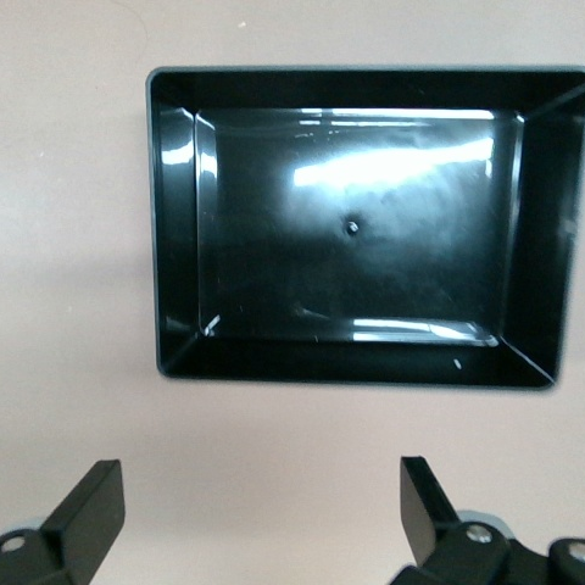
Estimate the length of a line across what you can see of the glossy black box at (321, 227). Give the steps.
Physical size ~ 33.0 cm
Endpoints: (154, 227), (575, 227)
Size in pixels = 575 - 154 = 421 px
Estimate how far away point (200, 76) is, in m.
0.359
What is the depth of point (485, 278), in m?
0.453
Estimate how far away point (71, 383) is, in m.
0.502
